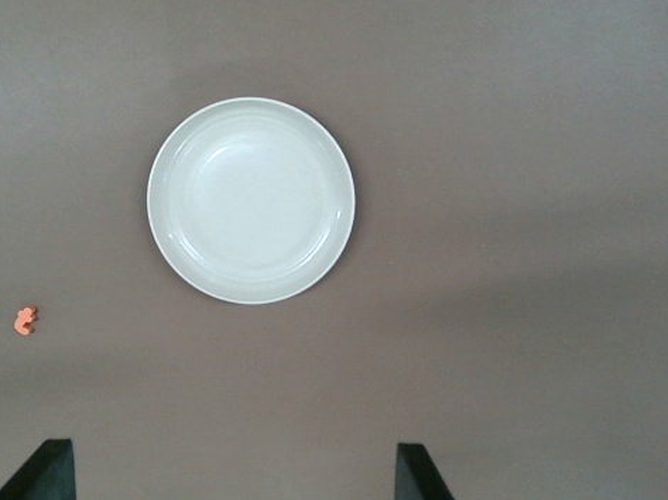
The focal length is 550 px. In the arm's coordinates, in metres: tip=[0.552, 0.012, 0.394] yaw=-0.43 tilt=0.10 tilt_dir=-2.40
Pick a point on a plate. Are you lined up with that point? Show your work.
Plate: pixel (252, 184)
Where the gripper would land: (276, 235)
Offset right in the image ~ -0.023 m
Offset up in the image ~ 0.051 m
Image right, in the arm's axes = (cos(yaw), sin(yaw)) = (cos(-0.43), sin(-0.43)) = (0.909, -0.417)
Image up, in the arm's axes = (-sin(yaw), cos(yaw)) = (0.417, 0.909)
Move = offset right * image right + offset up * image up = -0.023 * (0.909, -0.417) + 0.051 * (0.417, 0.909) = (0.000, 0.056) m
Target = tip + move = (0.552, 0.012) + (0.000, 0.056) = (0.552, 0.068) m
Distance to move = sqrt(0.000**2 + 0.056**2) = 0.056 m
Lined up (within 0.02 m)? 0.056 >= 0.02, so no
